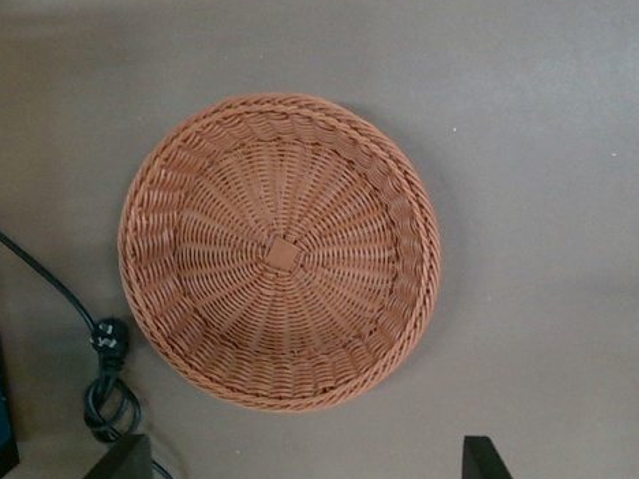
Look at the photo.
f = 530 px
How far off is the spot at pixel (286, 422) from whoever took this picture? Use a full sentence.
The range from the camera to the spot at pixel (286, 422) is 22.2in.
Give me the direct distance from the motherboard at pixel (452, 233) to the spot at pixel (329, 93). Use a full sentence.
I can't find the motherboard in this picture.
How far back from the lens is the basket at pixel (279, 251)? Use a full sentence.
The basket at pixel (279, 251) lies at roughly 20.4in from the camera.
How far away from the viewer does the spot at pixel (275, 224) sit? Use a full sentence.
The spot at pixel (275, 224) is at a depth of 20.3in.
